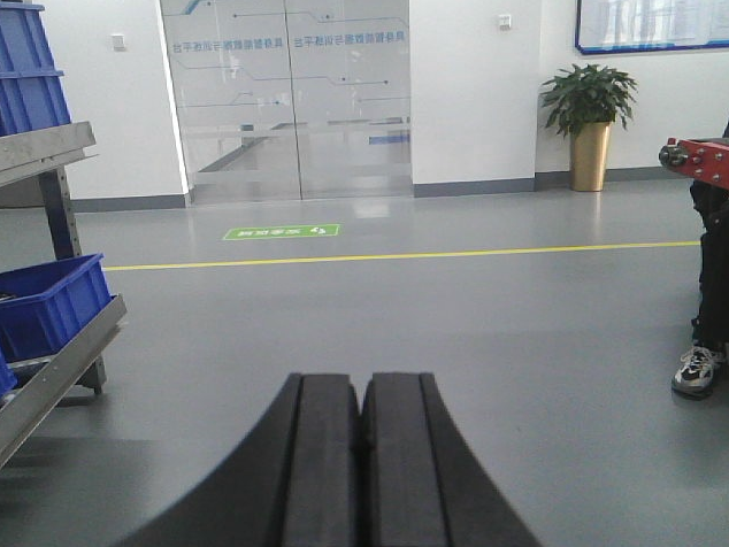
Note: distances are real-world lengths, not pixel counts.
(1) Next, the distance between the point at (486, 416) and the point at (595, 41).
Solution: 343.3 centimetres.
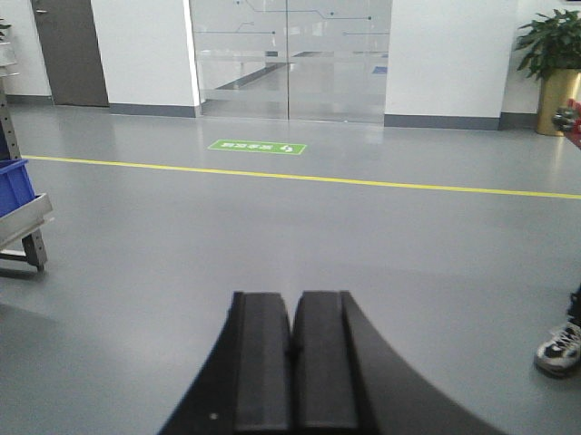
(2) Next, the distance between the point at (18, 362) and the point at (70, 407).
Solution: 28.8 centimetres.
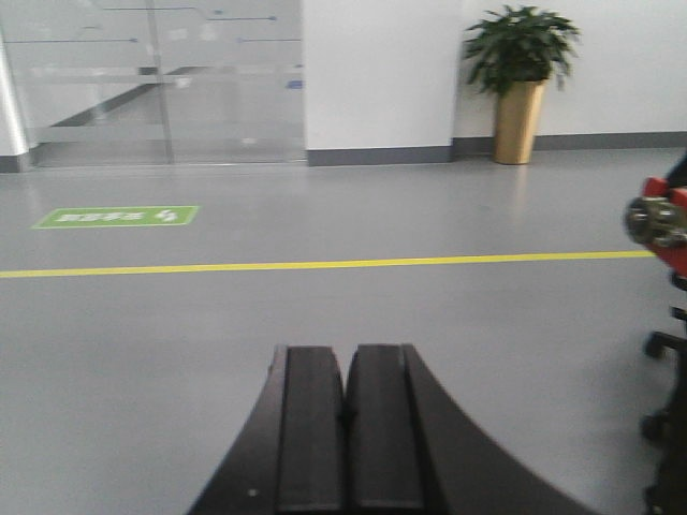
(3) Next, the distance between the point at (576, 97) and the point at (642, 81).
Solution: 41.7 centimetres.
